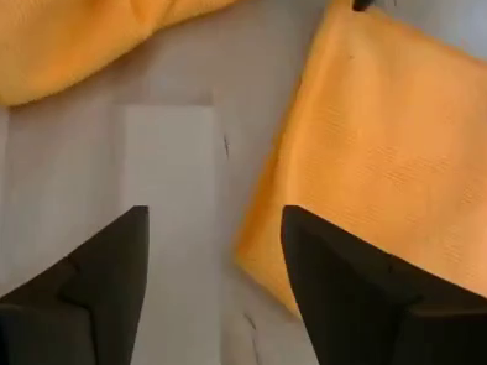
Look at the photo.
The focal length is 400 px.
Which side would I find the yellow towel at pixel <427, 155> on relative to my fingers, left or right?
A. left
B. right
B
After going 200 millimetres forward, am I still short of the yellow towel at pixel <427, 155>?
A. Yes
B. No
B
